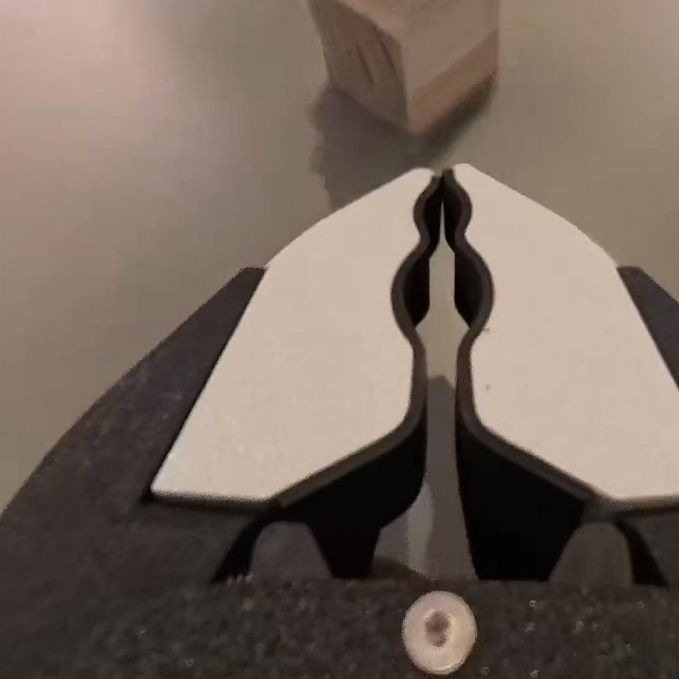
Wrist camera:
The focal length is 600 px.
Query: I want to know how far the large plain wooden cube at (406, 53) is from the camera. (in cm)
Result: The distance from the camera to the large plain wooden cube at (406, 53) is 17.8 cm.
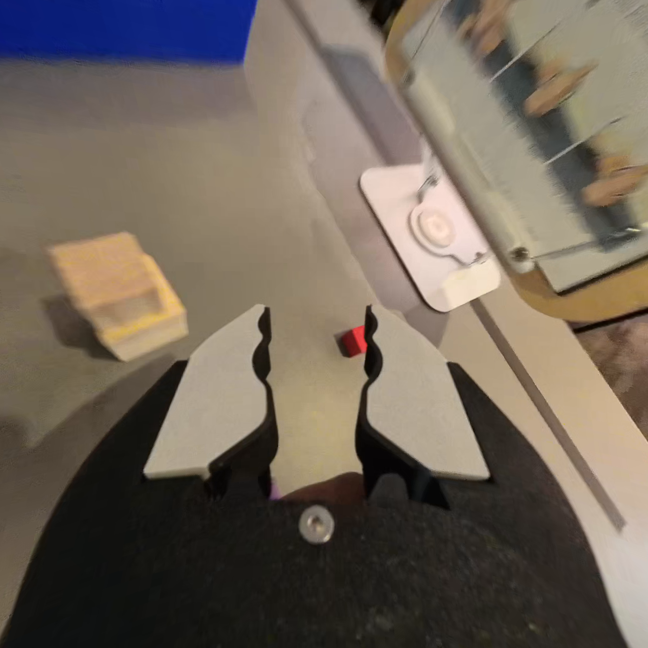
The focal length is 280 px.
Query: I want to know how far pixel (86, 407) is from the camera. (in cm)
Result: The distance from the camera to pixel (86, 407) is 20.0 cm.
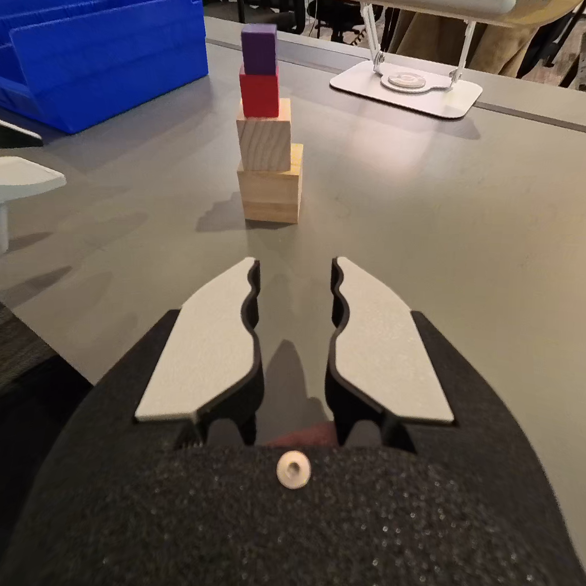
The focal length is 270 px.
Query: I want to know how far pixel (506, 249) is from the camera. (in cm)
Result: The distance from the camera to pixel (506, 249) is 23.9 cm.
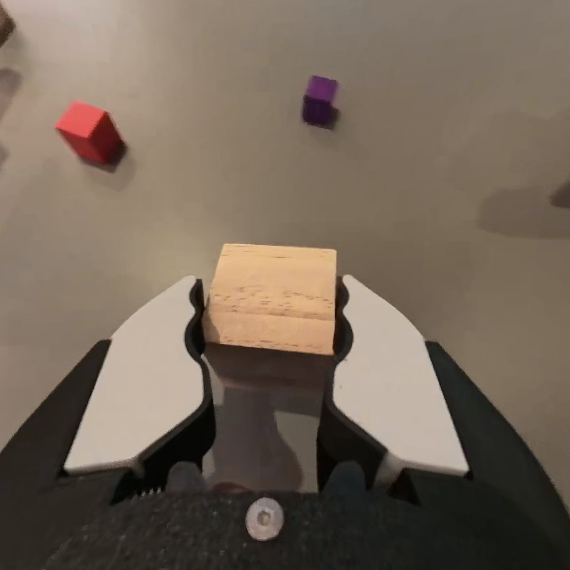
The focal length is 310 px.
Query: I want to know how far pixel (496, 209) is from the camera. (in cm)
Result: The distance from the camera to pixel (496, 209) is 22.7 cm.
